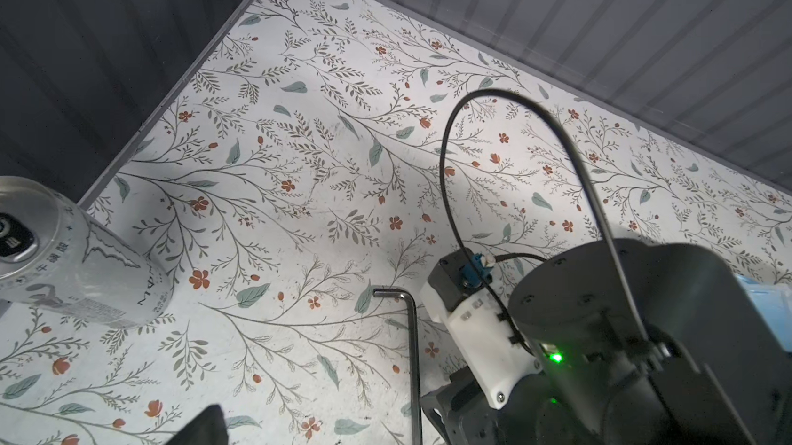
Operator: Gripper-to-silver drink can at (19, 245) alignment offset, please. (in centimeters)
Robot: 17.7 centimetres left; 1.6 centimetres up.
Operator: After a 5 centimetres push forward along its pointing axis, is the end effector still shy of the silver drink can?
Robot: Yes.
